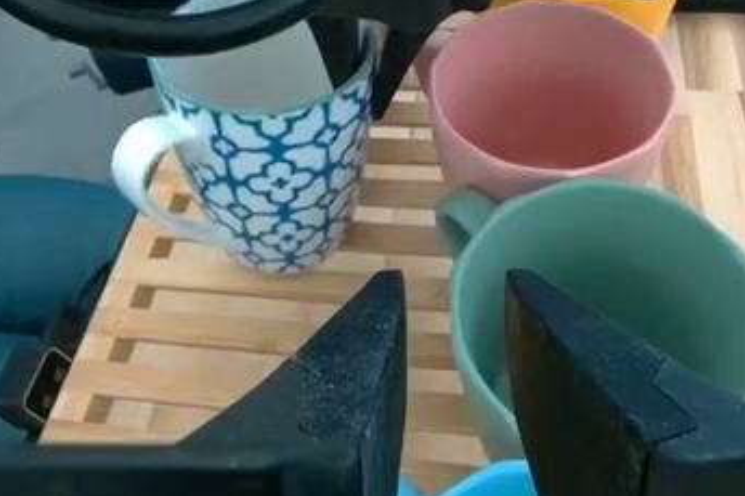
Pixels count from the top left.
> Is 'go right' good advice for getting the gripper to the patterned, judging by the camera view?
No
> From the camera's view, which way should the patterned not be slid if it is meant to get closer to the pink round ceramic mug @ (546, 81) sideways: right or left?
Left
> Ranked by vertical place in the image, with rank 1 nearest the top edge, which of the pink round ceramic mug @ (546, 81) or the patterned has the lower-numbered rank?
The pink round ceramic mug
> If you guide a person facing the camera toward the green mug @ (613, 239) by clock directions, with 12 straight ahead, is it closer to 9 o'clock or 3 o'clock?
9 o'clock
